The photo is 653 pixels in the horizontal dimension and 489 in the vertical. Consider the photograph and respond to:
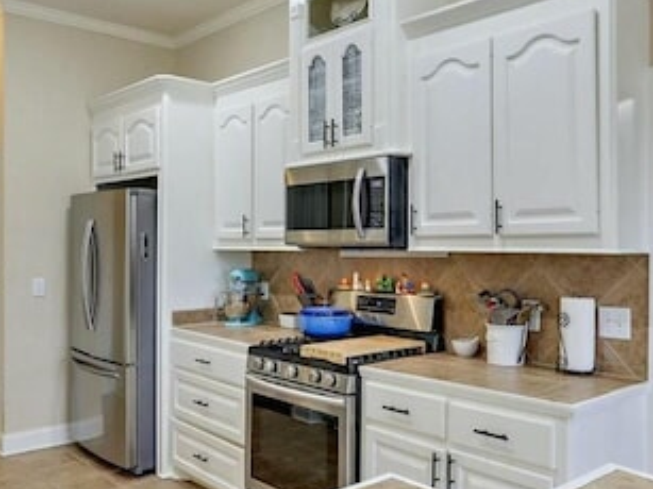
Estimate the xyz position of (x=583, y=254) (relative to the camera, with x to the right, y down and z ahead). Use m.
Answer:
(1.01, 0.04, 2.72)

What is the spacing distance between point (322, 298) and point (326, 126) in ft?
3.88

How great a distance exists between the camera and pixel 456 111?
9.64 feet

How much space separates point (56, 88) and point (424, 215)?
3.09 meters

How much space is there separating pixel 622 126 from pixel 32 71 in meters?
3.88

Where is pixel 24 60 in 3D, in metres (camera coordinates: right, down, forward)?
(-2.03, -1.23, 4.73)

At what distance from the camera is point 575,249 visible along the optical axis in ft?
8.34

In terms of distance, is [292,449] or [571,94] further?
[292,449]

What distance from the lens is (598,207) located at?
2461mm

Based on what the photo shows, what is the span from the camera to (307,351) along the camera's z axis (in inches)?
127

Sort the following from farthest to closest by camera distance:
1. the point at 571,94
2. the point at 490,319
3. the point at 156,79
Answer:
1. the point at 156,79
2. the point at 490,319
3. the point at 571,94

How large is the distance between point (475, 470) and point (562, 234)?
0.93 metres

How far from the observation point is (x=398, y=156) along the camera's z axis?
3.15 metres

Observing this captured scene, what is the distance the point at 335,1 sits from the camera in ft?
11.7

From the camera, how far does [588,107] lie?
250 cm

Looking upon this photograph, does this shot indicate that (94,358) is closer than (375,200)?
No

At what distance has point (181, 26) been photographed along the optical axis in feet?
17.0

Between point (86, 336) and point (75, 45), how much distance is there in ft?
6.79

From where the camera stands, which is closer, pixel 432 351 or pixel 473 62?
pixel 473 62

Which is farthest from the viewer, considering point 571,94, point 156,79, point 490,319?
point 156,79

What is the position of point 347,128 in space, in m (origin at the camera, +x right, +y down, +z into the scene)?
(0.10, -0.55, 3.33)

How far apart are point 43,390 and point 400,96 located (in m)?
3.23

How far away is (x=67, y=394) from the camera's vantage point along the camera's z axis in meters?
4.84
